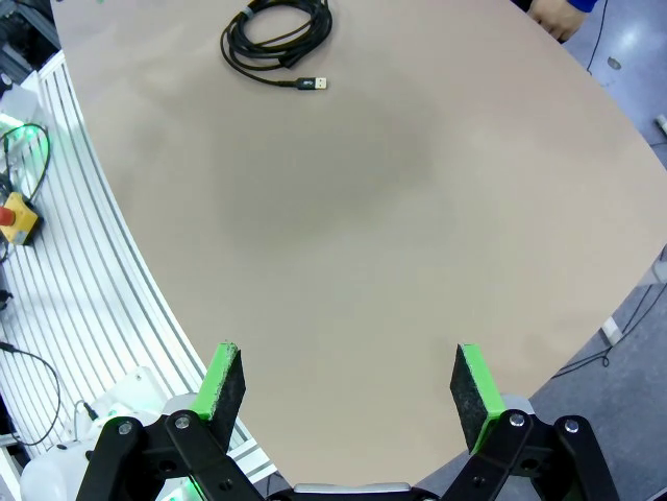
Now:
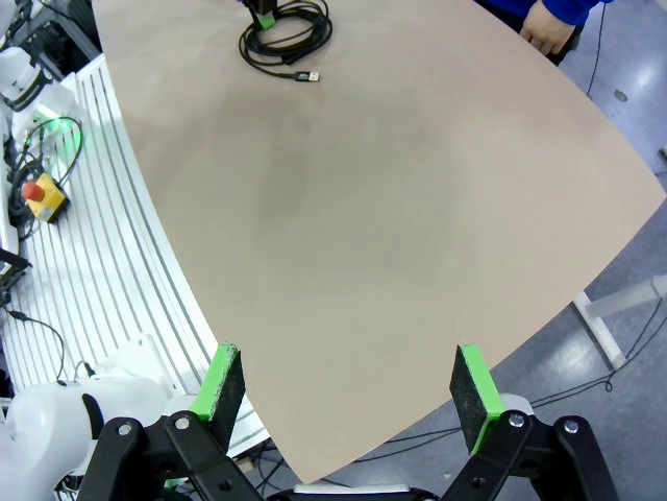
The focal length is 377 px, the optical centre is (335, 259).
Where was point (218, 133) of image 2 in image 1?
[200, 151]
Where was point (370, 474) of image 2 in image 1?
hidden
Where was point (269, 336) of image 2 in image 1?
[283, 391]
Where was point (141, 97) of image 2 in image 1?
[107, 107]
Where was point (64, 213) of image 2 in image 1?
[38, 233]
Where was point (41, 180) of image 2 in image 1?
[10, 201]
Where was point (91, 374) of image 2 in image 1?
[92, 415]
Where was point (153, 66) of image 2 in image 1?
[119, 67]
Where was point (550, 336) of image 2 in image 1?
hidden
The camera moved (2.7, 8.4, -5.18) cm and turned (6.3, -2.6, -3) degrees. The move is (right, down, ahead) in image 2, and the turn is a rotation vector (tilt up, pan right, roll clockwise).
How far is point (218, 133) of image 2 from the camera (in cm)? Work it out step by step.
Match in image 1: (200, 151)
Lens distortion: too large to triangulate
Depth by eye ≈ 47.5 cm
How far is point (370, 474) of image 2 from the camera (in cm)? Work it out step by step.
Match in image 1: hidden, so can't triangulate
Depth by eye ≈ 113.3 cm
